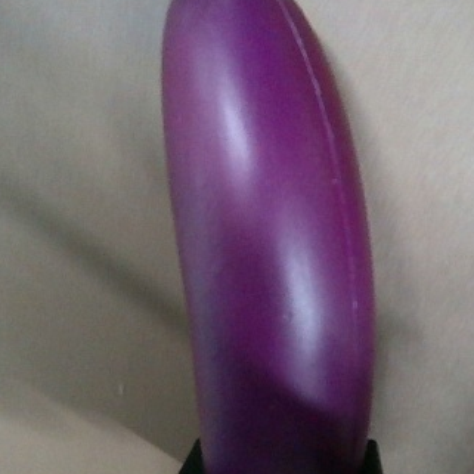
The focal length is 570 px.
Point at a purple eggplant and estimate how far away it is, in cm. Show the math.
Location: (273, 238)
Endpoints: (187, 303), (371, 286)
Size in the image = sqrt((371 - 187)**2 + (303 - 286)**2) = 185 px
Real size ~ 3.6 cm
Distance = focal length * real size / size in the image = 570 * 3.6 / 185 = 11.1 cm
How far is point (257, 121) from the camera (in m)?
0.10
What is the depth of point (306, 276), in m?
0.10
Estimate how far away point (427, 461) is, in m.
0.16
